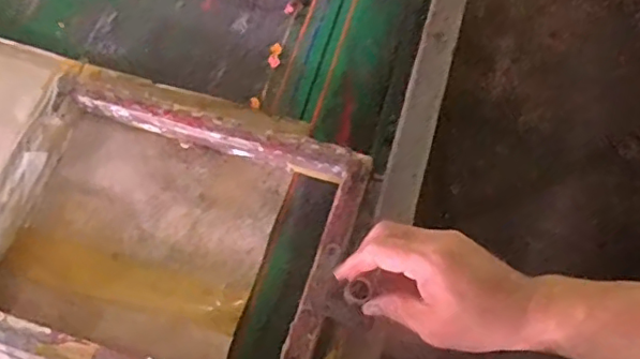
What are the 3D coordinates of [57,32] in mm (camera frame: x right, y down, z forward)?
(-306, -171, 707)

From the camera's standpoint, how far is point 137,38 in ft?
2.31

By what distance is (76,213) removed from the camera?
0.60 m

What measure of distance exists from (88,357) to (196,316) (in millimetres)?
98

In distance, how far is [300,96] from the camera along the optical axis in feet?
2.19

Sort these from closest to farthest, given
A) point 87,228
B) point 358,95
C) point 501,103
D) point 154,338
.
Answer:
point 154,338 < point 87,228 < point 358,95 < point 501,103

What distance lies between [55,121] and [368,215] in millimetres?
319

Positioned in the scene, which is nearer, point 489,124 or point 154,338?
point 154,338

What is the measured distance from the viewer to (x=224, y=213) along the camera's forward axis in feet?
1.95

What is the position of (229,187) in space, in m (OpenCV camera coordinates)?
(-0.090, 0.008, 0.605)

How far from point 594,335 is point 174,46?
20.64 inches

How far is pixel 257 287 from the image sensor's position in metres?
0.56

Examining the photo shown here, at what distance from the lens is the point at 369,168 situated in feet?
1.89

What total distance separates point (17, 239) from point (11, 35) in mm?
263

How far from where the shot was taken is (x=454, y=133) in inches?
71.91

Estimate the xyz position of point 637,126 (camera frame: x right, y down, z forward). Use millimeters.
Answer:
(890, -146, 1744)

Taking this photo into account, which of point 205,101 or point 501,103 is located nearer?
point 205,101

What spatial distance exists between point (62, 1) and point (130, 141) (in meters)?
0.23

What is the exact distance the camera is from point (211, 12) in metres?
0.71

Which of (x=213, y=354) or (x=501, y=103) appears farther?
(x=501, y=103)

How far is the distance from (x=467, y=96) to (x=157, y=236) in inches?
53.92

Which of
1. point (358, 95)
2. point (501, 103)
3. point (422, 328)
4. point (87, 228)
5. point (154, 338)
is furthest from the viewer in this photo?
point (501, 103)

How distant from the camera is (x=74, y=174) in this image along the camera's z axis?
0.62 m
